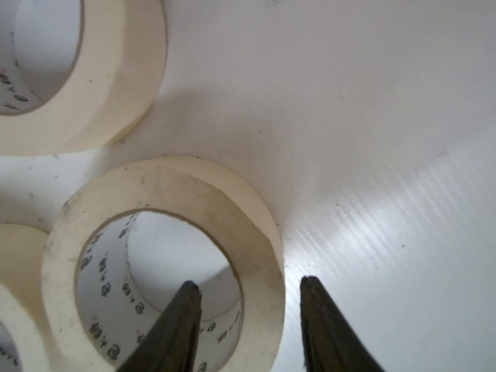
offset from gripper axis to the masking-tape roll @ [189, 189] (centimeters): 3 left, 4 up
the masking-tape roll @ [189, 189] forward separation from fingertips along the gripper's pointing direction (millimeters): 16
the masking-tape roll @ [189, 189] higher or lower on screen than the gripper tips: higher
